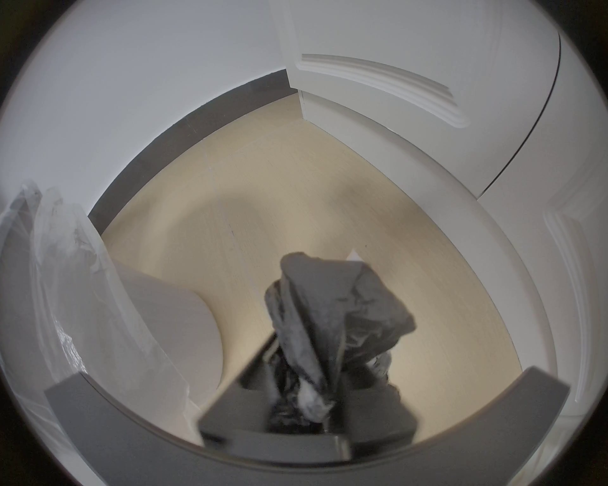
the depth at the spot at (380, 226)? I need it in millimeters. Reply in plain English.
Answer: Seen from the camera, the spot at (380, 226) lies at a depth of 215 mm.
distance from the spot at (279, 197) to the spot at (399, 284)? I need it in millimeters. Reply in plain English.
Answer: From the spot at (279, 197) to the spot at (399, 284) it is 217 mm.
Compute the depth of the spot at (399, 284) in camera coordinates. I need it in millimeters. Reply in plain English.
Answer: The camera's distance to the spot at (399, 284) comes out to 180 mm.
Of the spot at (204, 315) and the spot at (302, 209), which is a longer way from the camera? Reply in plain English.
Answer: Between the spot at (204, 315) and the spot at (302, 209), the object deeper in the scene is the spot at (302, 209).
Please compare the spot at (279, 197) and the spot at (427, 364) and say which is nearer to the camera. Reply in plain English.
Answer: Measured from the camera, the closer of the spot at (279, 197) and the spot at (427, 364) is the spot at (427, 364).
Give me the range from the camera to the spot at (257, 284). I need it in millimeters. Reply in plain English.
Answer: The spot at (257, 284) has a depth from the camera of 210 mm.
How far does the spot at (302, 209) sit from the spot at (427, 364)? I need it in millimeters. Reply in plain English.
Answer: From the spot at (427, 364) to the spot at (302, 209) it is 266 mm.
